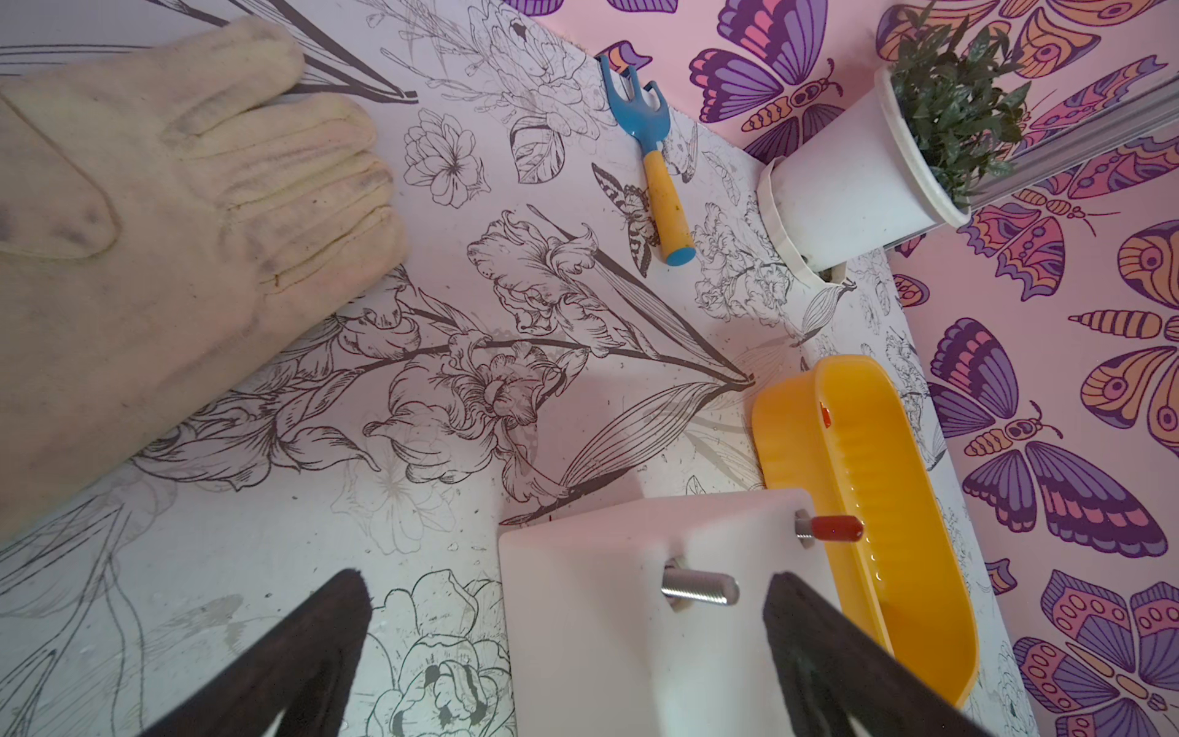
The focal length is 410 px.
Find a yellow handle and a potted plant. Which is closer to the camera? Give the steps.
Yellow handle: at (677, 249), depth ≈ 33.7 cm
Potted plant: at (878, 180), depth ≈ 39.3 cm
Compare the depths: 33.7 < 39.3
Closer: yellow handle
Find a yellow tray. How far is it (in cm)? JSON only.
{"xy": [849, 456], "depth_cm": 41.7}
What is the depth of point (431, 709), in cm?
17.9
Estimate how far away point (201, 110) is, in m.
0.18
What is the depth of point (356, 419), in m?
0.19
